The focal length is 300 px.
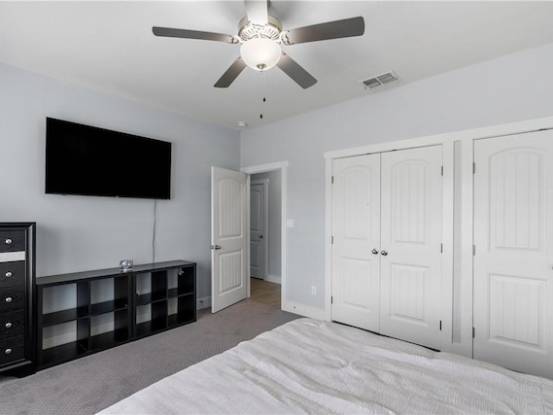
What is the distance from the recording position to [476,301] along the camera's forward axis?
8.67ft

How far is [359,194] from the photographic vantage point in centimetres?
339

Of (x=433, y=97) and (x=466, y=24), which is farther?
(x=433, y=97)

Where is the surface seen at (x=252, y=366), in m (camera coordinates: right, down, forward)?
(-0.12, 0.76, 1.43)

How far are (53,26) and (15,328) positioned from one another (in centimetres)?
229

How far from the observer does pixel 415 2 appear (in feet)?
6.12

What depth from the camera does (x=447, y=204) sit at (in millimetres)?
2772

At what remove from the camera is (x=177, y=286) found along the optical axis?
387 cm

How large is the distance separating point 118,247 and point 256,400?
2819mm

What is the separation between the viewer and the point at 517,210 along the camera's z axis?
2441mm

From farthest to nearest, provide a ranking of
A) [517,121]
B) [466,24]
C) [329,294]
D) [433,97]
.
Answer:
[329,294] → [433,97] → [517,121] → [466,24]

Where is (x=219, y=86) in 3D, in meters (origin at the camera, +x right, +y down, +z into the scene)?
(-0.44, -0.93, 2.30)

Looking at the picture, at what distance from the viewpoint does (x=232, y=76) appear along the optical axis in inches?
85.7

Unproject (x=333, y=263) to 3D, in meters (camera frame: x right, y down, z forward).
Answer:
(0.70, 0.69, 3.63)

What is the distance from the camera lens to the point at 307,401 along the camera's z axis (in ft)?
3.84

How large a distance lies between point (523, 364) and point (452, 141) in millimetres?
1972

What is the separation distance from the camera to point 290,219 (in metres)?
4.06

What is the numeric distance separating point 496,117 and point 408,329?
216cm

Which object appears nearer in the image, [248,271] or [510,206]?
[510,206]

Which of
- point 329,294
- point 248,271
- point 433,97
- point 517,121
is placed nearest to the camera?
point 517,121

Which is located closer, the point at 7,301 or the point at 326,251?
the point at 7,301

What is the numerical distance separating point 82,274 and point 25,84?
1.84 metres

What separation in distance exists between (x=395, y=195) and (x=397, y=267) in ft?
2.47
